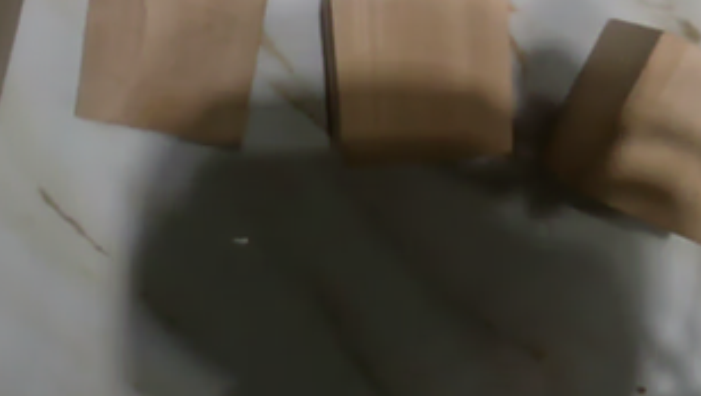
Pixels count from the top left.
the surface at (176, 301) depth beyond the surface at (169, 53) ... 0.084m
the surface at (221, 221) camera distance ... 0.419m
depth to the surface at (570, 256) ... 0.435m
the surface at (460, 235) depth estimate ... 0.429m
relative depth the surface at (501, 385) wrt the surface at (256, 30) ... 0.103m
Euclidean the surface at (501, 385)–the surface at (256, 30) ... 0.196m
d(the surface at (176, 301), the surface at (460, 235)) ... 0.121m
